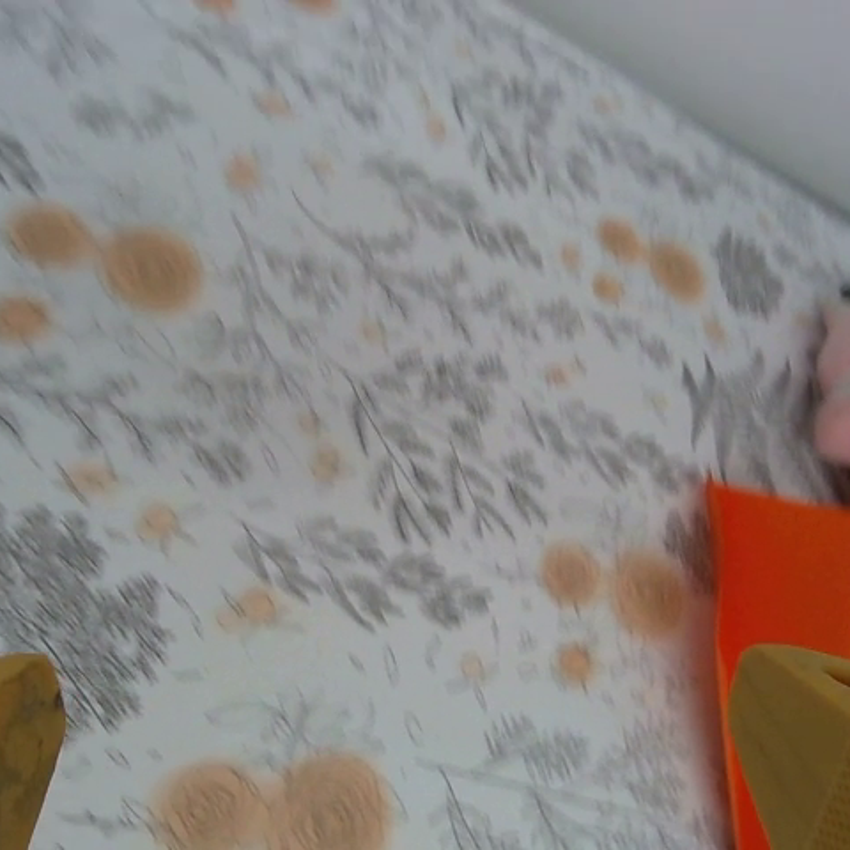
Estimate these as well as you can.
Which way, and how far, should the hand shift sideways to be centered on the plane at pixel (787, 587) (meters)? right: 0.171 m
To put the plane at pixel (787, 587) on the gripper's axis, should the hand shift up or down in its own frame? down
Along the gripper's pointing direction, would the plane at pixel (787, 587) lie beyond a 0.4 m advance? no
